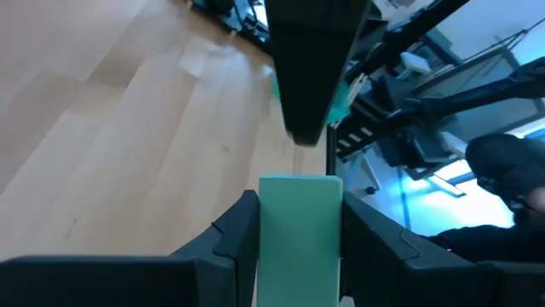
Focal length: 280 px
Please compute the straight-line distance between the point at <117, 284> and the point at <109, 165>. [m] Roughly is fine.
0.39
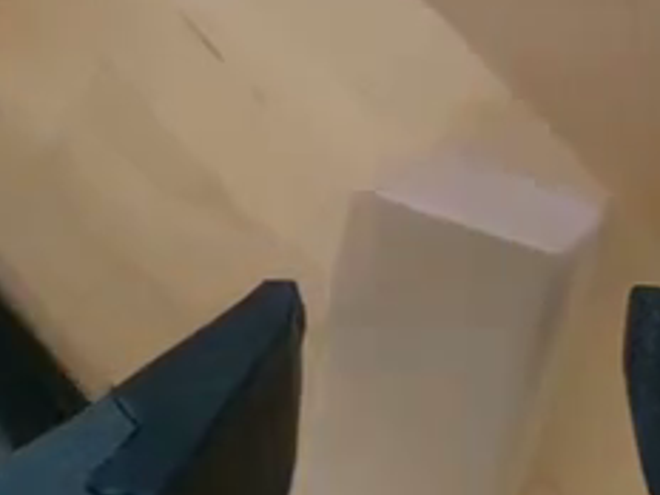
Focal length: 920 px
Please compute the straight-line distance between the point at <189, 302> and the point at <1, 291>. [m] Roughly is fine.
0.05
